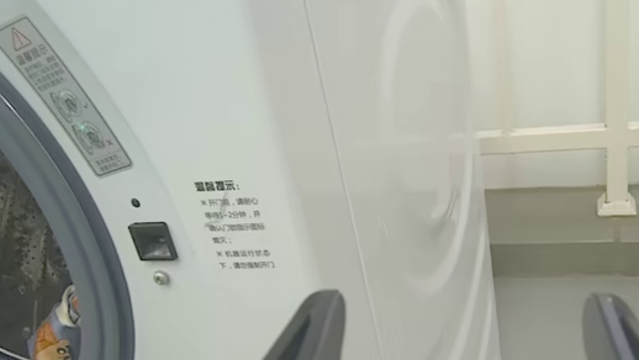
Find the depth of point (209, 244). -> 30.1 cm
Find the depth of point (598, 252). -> 103.1 cm
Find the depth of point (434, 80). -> 49.8 cm
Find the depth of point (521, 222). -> 117.9 cm
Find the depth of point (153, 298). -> 35.7 cm
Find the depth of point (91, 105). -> 32.5 cm
